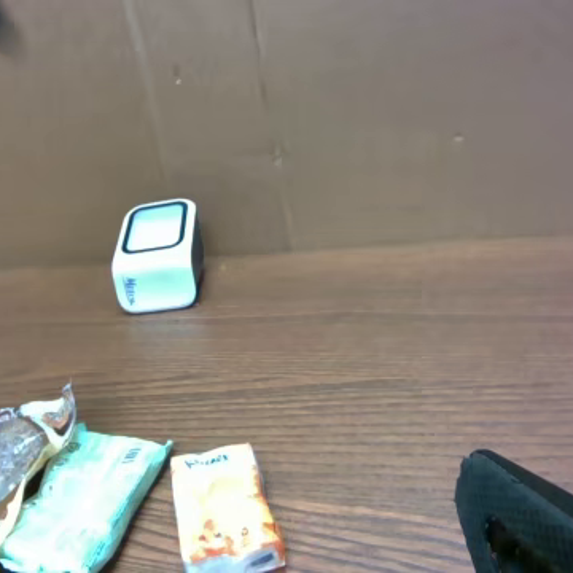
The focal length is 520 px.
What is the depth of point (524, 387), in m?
0.349
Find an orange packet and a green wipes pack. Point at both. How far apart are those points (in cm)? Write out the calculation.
Orange packet: at (229, 535), depth ≈ 26.3 cm
Green wipes pack: at (67, 534), depth ≈ 28.4 cm
Offset across the image ≈ 9.0 cm
Depth offset = 28.4 - 26.3 = 2.1 cm
Straight-line distance = √(offset across the image² + depth offset²) = √(9.0² + 2.1²) = 9.2 cm
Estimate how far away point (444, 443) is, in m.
0.321
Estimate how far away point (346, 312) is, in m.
0.483
